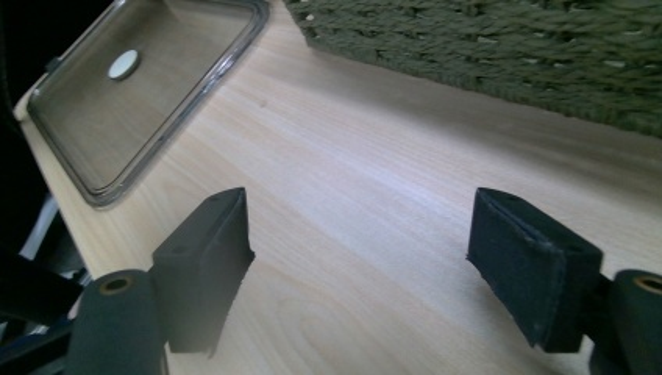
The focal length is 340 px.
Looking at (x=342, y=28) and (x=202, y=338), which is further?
(x=342, y=28)

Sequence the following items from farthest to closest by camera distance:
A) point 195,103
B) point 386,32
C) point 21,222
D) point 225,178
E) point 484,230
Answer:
point 21,222 → point 195,103 → point 225,178 → point 386,32 → point 484,230

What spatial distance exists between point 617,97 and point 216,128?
8.11 inches

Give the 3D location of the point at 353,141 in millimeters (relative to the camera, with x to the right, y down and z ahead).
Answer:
(12, -23, 171)

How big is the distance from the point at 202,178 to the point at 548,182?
0.590 ft

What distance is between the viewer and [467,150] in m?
0.142

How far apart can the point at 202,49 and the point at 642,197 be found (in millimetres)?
297

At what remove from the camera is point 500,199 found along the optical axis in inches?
3.38

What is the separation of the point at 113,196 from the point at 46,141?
15.6 cm

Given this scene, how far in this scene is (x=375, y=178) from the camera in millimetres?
155

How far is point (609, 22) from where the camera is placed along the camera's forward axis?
94mm

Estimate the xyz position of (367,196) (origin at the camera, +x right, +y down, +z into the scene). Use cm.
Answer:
(1.7, 0.4, 15.3)

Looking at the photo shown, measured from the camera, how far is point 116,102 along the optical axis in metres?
0.308

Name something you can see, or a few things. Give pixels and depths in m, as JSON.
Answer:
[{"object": "wooden table", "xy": [375, 188], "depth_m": 0.153}]

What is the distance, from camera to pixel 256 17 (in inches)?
10.42

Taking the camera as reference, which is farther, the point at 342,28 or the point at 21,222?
the point at 21,222

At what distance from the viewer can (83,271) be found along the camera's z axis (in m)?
1.216

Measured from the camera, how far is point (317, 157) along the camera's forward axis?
17.6cm
